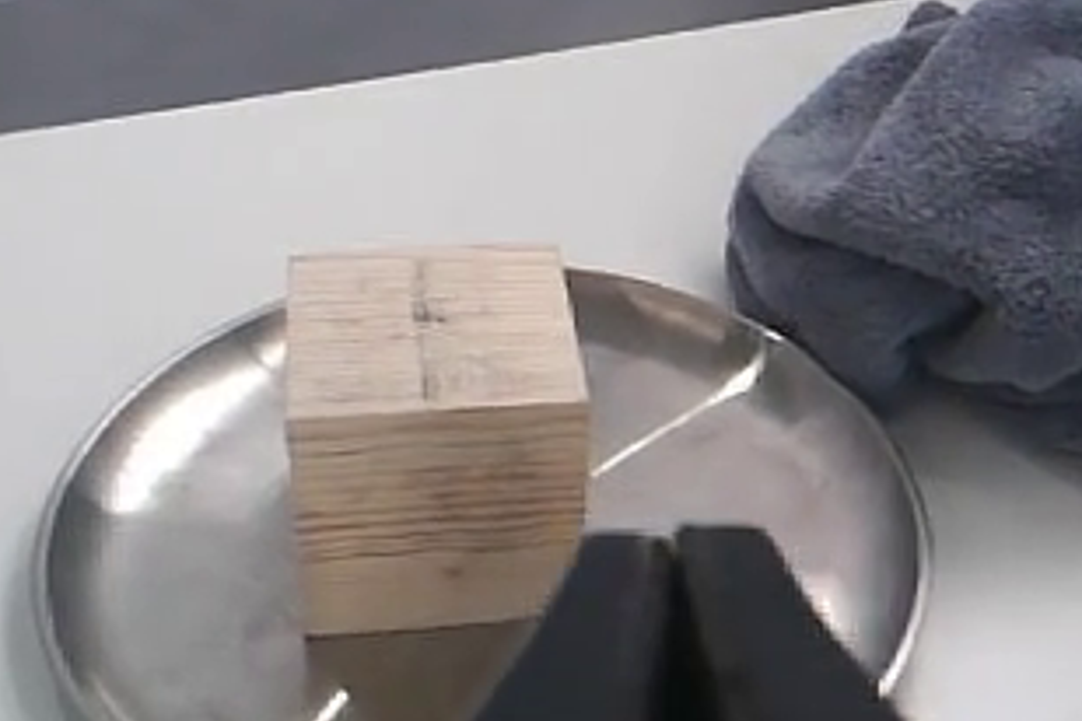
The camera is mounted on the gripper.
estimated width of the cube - 0.08 m
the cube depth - 0.46 m
